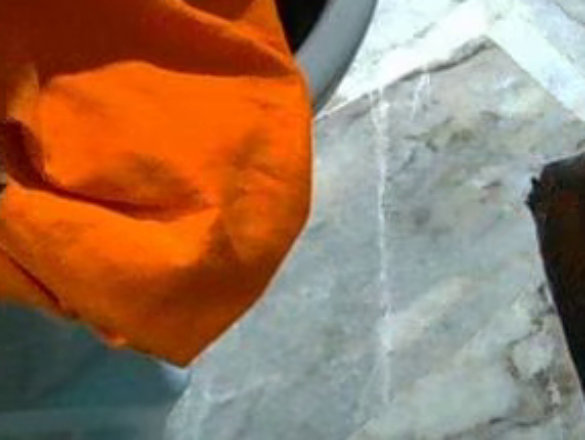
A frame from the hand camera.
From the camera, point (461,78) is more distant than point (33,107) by 916 mm.
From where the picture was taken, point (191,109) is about 194 mm away.
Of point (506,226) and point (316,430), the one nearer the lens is point (316,430).
